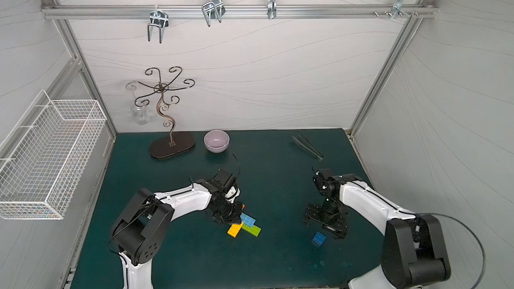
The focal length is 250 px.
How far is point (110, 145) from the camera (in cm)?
123.7
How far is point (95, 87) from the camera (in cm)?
104.2
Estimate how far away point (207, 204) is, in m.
0.692
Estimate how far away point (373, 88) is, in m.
1.063
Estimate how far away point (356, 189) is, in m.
0.613
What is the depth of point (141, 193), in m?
0.535
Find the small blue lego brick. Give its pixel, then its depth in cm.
(319, 238), 88.6 cm
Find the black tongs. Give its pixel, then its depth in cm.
(313, 151), 115.4 cm
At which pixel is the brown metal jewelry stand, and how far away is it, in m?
(163, 148), 1.143 m
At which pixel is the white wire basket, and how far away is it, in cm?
(63, 137), 77.7 cm
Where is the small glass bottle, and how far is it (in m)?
(141, 114), 0.996 m
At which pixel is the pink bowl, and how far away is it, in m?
(216, 141), 1.159 m
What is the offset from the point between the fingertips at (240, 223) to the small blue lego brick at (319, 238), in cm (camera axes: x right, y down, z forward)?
27.5, 4.8, -2.3
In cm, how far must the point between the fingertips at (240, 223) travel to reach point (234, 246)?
8.2
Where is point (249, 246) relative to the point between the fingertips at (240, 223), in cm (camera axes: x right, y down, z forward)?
2.9, 7.7, -1.7
